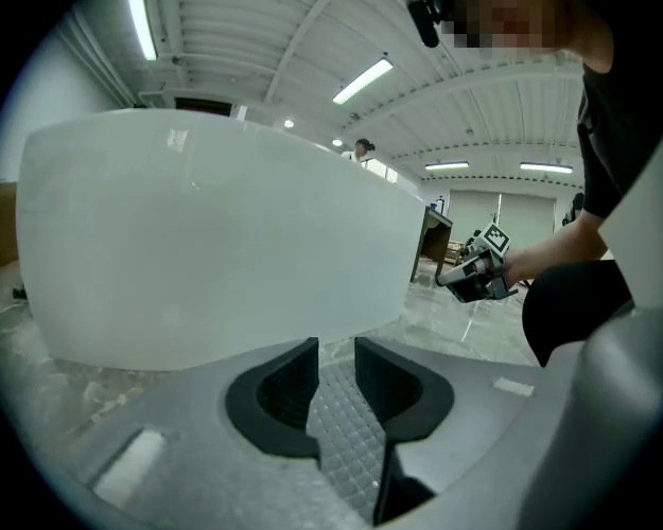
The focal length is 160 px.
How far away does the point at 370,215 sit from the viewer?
1.497 ft

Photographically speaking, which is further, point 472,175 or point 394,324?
point 472,175

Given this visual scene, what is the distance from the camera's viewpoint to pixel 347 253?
1.484ft

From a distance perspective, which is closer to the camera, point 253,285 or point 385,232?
point 253,285

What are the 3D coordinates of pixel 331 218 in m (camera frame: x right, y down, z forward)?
(0.000, -0.115, 0.390)

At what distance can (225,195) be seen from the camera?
25.3 centimetres

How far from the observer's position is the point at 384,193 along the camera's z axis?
46.0 cm

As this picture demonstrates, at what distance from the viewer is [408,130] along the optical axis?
266.4cm

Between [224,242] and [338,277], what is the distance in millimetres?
305

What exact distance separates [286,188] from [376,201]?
26.9 centimetres

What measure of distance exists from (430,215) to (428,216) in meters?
0.047

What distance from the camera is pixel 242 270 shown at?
0.314 metres

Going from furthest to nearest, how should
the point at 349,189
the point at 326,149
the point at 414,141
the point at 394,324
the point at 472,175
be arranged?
the point at 472,175
the point at 414,141
the point at 394,324
the point at 349,189
the point at 326,149

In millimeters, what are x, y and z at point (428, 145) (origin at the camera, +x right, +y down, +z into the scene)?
(2358, -2925, 3001)

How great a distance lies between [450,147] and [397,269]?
433.8cm

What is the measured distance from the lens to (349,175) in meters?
0.377

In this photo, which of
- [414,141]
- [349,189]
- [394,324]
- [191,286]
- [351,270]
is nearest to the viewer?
[191,286]

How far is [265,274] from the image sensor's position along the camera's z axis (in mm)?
343

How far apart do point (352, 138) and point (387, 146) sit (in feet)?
3.376

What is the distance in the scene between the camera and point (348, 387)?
35.5 cm

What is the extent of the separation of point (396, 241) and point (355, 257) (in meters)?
0.199

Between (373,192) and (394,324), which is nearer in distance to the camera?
(373,192)

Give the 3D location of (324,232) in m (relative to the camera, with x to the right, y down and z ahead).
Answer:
(-0.018, -0.080, 0.391)
